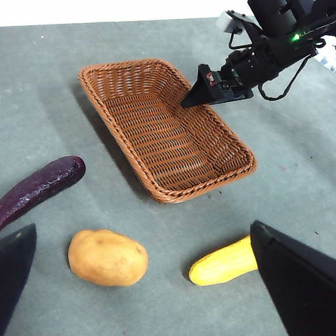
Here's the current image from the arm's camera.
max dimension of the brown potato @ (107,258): 93 millimetres
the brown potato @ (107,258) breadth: 59 millimetres
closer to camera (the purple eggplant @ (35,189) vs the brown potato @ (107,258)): the brown potato
